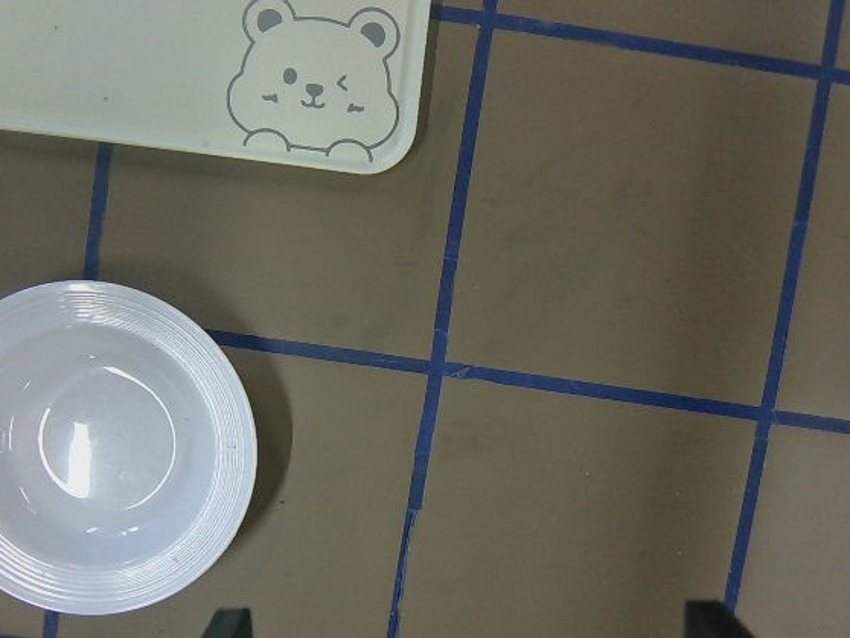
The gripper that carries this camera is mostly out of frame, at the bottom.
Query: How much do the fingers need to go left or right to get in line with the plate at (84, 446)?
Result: Left by 24.2 cm.
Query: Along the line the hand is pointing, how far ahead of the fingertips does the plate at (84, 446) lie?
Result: Approx. 33.1 cm.
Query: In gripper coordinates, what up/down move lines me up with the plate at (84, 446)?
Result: Down by 2.9 cm.
